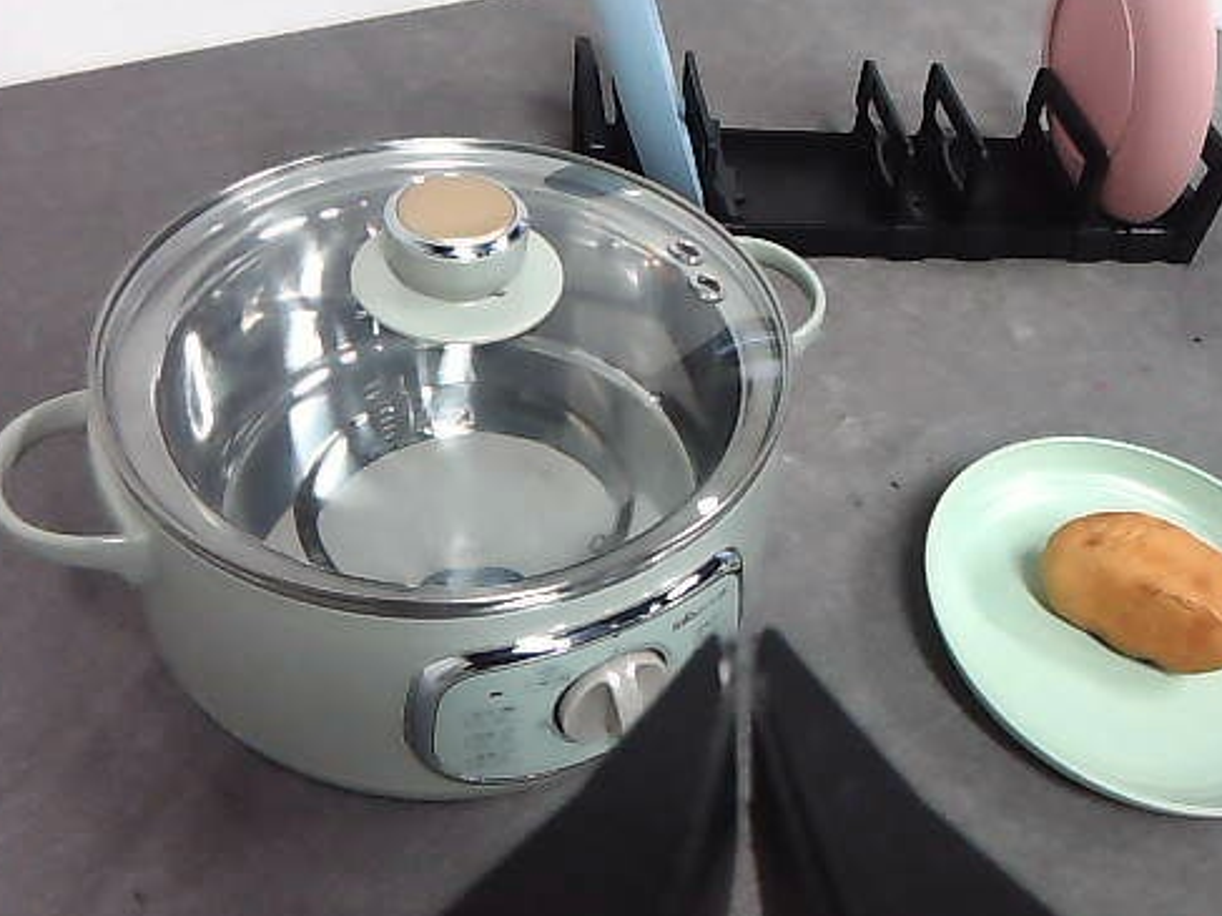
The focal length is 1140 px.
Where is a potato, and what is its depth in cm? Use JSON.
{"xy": [1150, 588], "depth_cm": 50.0}
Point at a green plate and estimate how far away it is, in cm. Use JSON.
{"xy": [1102, 706], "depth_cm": 50.7}
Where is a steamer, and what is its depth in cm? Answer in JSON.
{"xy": [299, 616], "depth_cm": 34.1}
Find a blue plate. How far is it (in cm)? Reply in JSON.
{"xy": [631, 26], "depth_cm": 56.5}
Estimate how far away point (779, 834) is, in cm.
8.5
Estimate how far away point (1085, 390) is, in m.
0.659
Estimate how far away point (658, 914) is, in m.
0.061
